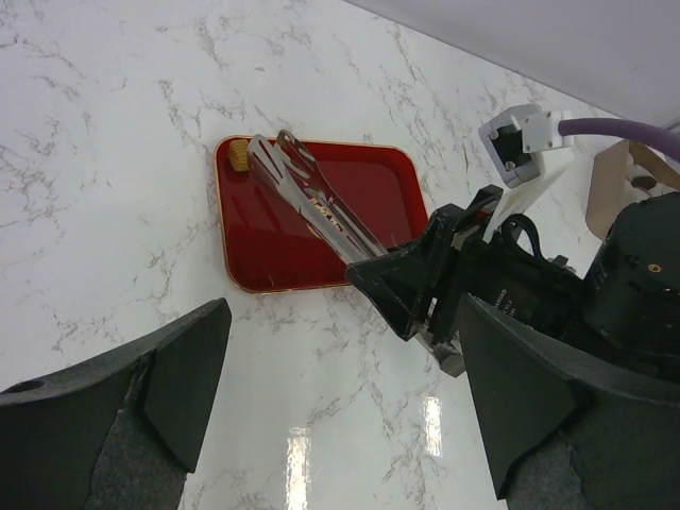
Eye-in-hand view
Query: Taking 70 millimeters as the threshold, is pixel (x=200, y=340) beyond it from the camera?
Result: Yes.
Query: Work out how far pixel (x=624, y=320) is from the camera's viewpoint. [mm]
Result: Roughly 185 millimeters.
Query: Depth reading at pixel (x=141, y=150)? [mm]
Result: Roughly 399 millimeters.
